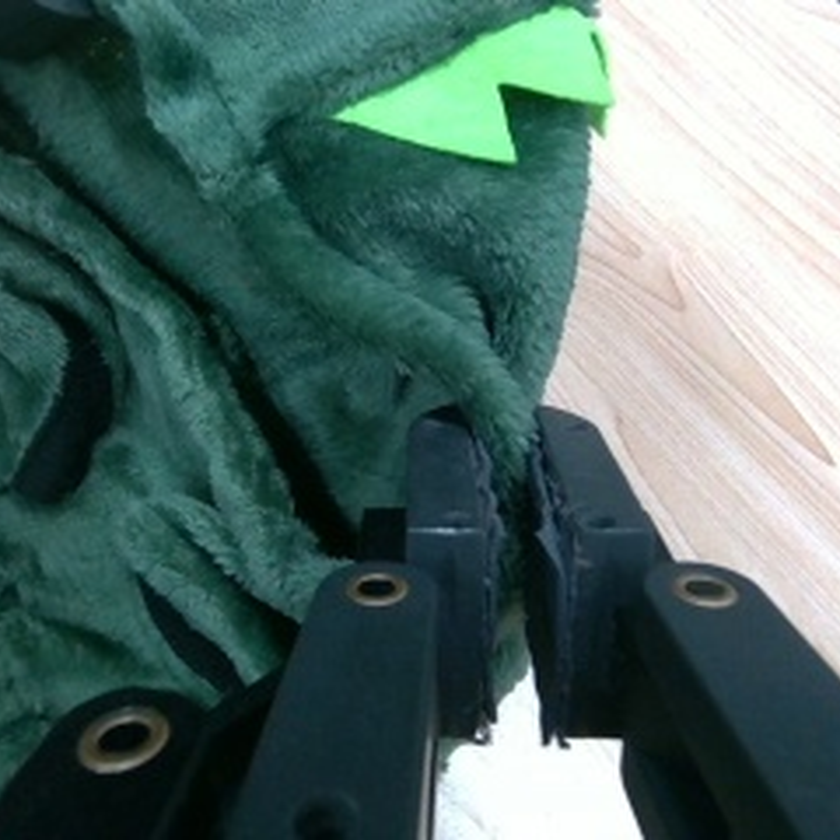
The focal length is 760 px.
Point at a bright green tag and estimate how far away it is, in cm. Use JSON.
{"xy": [442, 113], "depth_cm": 9.9}
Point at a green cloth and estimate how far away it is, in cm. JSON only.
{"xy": [295, 271], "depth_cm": 9.9}
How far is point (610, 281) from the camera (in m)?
0.269
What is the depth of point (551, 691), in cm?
8.1
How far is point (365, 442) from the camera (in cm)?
12.3
